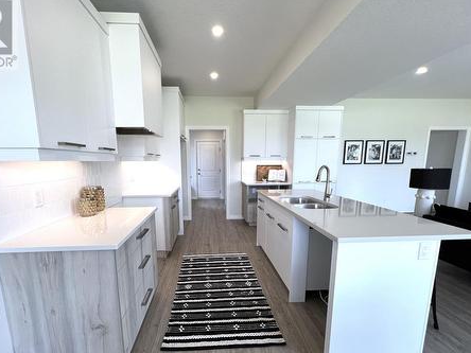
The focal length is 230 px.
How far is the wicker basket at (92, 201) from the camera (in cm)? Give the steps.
Edge pixels: (90, 185), (90, 216)
True size ≈ 26.4 cm
Size in the image = 216 - 185 = 31 px
Depth = focal length · true size / size in the image = 230 · 26.4 / 31 = 195.9 cm
